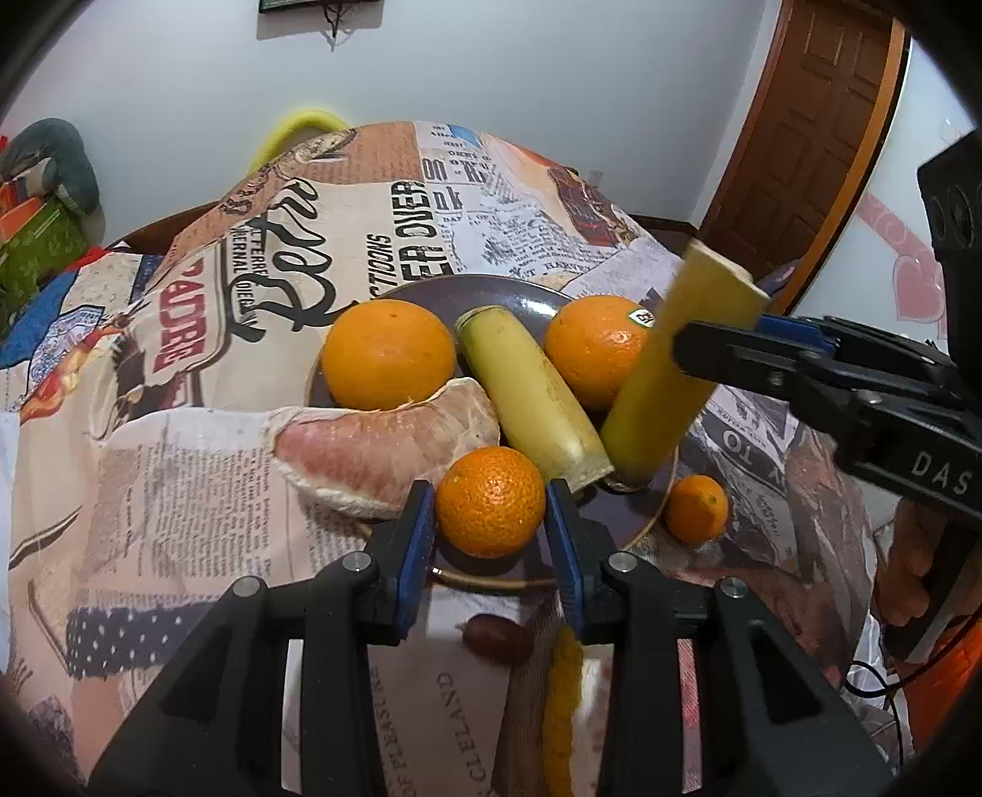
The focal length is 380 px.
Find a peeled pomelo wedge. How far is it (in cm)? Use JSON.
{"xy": [381, 448], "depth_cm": 12.9}
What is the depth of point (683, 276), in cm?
11.2
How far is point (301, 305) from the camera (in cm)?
23.1
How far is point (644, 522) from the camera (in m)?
0.15
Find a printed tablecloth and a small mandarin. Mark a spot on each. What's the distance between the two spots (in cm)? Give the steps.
Printed tablecloth: pixel (185, 491), depth ~ 12.7 cm
Small mandarin: pixel (491, 500), depth ~ 10.6 cm
Gap across the image ~ 14.2 cm
Depth gap = 12.7 - 10.6 = 2.1 cm
Straight-line distance = sqrt(gap across the image**2 + depth gap**2) = sqrt(14.2**2 + 2.1**2) = 14.4 cm
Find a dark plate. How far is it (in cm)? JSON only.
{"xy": [491, 295], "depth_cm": 24.1}
